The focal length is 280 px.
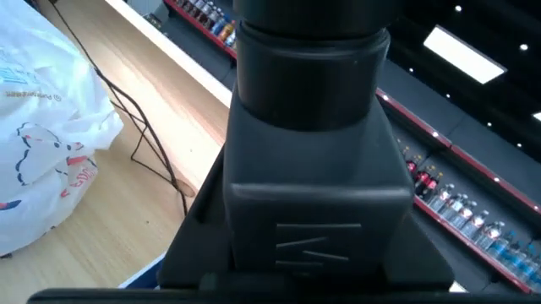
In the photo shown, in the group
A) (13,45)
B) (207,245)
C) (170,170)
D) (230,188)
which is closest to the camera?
(230,188)

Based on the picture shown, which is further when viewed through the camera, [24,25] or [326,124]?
[24,25]

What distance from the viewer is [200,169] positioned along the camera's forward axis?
514mm

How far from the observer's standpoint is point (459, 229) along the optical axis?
1969mm

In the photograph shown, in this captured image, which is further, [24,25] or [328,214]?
[24,25]

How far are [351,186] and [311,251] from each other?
2.1 cm

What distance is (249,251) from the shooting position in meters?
0.065

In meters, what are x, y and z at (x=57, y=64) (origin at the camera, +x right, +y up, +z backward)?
(-0.228, 0.097, -0.294)

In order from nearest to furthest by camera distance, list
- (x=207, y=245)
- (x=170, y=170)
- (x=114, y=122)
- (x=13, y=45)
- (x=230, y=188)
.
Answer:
(x=230, y=188)
(x=207, y=245)
(x=13, y=45)
(x=114, y=122)
(x=170, y=170)

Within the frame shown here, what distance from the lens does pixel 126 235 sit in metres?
0.353

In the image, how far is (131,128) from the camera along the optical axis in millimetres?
549

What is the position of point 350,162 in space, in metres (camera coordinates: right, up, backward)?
(0.017, -0.002, -0.058)

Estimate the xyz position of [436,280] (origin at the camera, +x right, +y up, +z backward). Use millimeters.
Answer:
(41, -31, -68)

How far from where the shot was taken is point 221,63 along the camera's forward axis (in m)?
2.180

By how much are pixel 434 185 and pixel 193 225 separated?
7.658 ft

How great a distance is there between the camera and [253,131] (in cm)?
6.3

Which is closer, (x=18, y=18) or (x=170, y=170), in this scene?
(x=18, y=18)

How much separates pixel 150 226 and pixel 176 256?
367mm

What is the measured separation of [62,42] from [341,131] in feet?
1.168

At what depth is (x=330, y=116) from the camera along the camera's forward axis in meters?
0.061

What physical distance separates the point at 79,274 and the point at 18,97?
17.7 cm

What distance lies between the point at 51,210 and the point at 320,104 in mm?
264

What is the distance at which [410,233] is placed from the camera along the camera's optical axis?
7.8 centimetres
